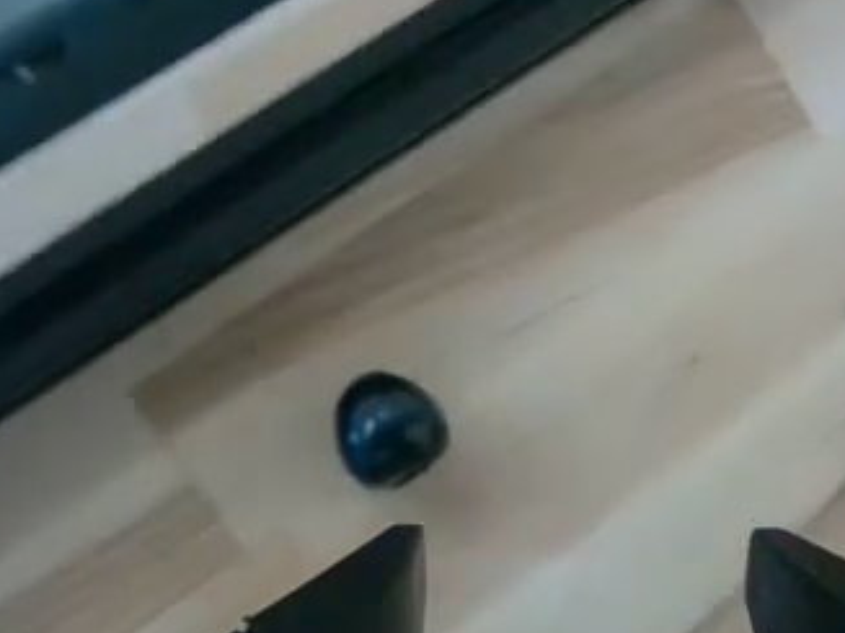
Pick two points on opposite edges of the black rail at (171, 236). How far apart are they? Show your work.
Physical size ~ 2.6 cm
Opposite edges: (140, 188), (203, 286)
Apparent size = sqrt((203 - 140)**2 + (286 - 188)**2) = 117 px
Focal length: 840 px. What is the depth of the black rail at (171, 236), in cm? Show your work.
Depth = focal length * physical size / apparent size = 840 * 2.6 / 117 = 18.7 cm
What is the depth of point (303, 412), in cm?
20.0
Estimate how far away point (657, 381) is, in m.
0.214
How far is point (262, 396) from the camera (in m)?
0.198
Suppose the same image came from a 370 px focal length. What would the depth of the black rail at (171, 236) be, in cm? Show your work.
Depth = focal length * physical size / apparent size = 370 * 2.6 / 117 = 8.2 cm
